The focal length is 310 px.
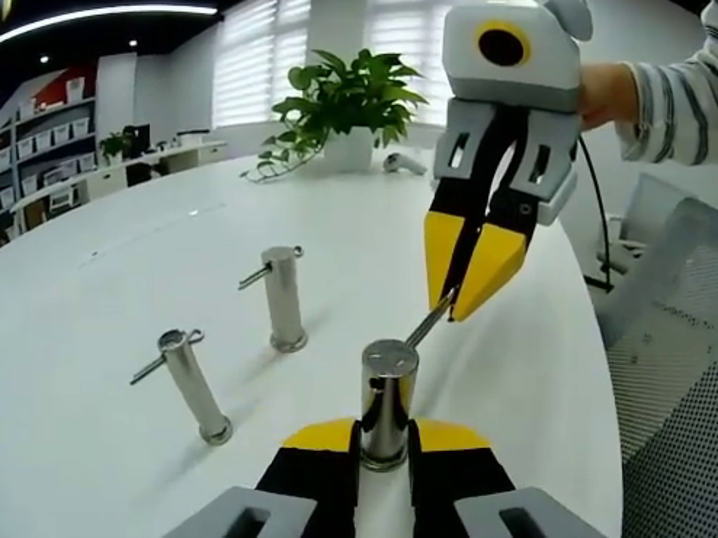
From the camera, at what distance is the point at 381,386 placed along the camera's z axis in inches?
3.75

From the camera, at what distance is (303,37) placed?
248.1 centimetres

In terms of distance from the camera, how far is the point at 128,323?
202 millimetres

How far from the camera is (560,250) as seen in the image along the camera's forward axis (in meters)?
0.387

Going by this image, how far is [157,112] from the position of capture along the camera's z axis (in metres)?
3.867

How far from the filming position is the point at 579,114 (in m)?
0.123

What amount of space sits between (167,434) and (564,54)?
0.912 feet

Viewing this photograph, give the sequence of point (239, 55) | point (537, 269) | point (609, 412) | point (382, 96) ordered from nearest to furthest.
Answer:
point (609, 412)
point (537, 269)
point (382, 96)
point (239, 55)

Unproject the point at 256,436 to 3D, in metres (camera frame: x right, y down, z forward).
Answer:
(-0.053, 0.083, 0.132)

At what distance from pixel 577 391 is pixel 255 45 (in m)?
4.055

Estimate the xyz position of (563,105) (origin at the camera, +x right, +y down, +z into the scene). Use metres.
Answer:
(0.107, -0.090, 0.121)

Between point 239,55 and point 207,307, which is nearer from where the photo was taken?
point 207,307

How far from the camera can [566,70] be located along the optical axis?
102 mm

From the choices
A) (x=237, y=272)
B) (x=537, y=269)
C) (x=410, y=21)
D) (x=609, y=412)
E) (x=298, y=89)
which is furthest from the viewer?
(x=410, y=21)

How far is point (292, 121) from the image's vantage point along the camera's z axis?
0.762m

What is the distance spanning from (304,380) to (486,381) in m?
0.111

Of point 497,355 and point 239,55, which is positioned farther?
point 239,55

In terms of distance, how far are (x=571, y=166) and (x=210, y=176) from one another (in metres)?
0.905

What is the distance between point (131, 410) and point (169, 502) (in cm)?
6.7

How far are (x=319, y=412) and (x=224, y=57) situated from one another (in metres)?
4.459

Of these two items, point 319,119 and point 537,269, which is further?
point 319,119

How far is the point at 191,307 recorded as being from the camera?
0.229 metres

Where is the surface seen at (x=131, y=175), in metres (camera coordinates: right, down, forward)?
(-2.586, -1.090, 2.670)
